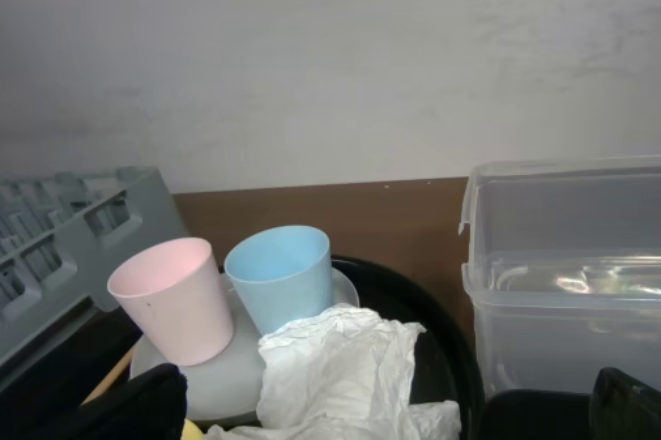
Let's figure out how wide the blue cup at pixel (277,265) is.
~7.0cm.
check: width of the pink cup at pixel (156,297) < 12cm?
Yep.
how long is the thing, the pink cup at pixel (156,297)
~10.2cm.
